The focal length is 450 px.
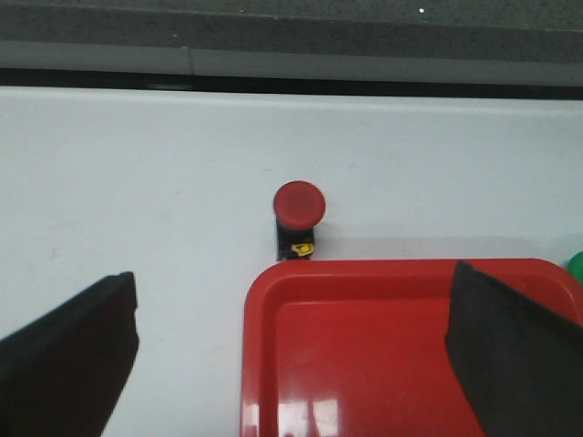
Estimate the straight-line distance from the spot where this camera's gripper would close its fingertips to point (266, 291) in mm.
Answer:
215

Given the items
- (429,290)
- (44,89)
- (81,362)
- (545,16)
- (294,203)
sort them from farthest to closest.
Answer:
(44,89) → (545,16) → (429,290) → (294,203) → (81,362)

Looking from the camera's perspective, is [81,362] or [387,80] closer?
[81,362]

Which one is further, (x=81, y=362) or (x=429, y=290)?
(x=429, y=290)

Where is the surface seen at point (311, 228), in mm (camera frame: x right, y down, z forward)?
(15, 21, 345)

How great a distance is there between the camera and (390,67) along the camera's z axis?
1.421ft

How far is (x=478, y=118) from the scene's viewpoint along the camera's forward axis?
459 millimetres

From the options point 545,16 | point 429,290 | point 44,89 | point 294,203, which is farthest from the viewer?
point 44,89

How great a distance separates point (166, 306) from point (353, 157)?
0.697 feet

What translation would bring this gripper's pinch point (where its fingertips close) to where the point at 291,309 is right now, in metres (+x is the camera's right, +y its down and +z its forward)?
(0.000, 0.052, 0.234)

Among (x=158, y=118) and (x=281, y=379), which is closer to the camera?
(x=281, y=379)

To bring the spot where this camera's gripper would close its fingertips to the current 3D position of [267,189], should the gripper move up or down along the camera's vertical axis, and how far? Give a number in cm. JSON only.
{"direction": "up", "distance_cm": 4.2}

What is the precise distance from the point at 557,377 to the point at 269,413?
26.8 centimetres

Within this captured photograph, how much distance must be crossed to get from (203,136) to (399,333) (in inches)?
9.63

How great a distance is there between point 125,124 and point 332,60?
203 millimetres

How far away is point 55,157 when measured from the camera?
15.70 inches

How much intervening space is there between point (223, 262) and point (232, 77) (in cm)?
19.1

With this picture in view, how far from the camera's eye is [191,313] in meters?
0.347

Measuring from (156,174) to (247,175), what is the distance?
8.0cm

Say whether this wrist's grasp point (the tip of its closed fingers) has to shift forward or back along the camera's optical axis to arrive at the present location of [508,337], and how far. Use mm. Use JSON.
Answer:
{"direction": "back", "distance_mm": 28}

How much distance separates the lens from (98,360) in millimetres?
94

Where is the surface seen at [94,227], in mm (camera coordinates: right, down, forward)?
(-163, 22, 373)

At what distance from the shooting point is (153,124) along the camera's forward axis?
424 millimetres

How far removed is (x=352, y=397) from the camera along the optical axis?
0.323 metres

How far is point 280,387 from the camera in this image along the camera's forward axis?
32.4 cm

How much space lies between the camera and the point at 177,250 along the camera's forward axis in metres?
0.369

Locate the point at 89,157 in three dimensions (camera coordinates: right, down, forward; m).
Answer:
(-0.180, -0.038, 0.402)
